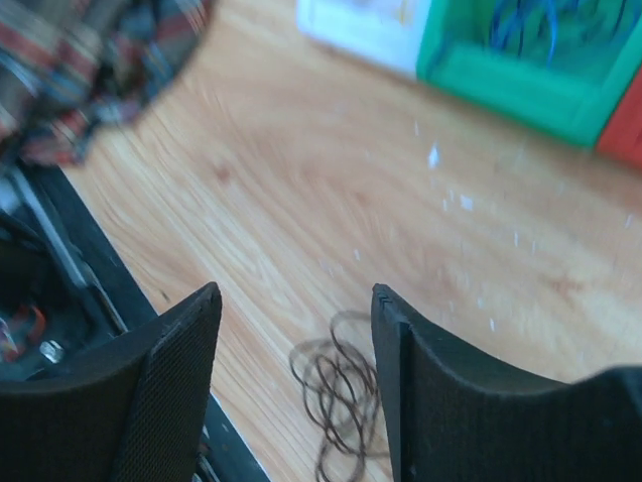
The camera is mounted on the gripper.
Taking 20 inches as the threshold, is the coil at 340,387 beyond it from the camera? no
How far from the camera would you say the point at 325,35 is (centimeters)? 33.7 centimeters
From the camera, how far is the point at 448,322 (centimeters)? 26.0 centimeters
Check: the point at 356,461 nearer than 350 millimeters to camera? yes
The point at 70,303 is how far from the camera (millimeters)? 367 millimeters
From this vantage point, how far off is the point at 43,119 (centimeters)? 43.9 centimeters
